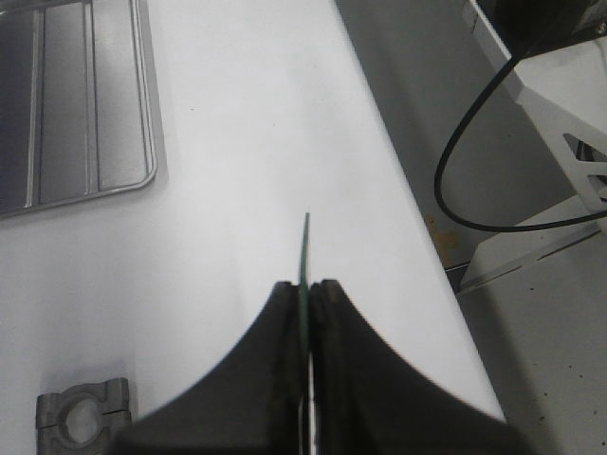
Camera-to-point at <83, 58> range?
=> 0.413 meters
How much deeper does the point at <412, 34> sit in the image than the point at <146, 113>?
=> 1.015 meters
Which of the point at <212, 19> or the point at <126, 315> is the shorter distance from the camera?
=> the point at <126, 315>
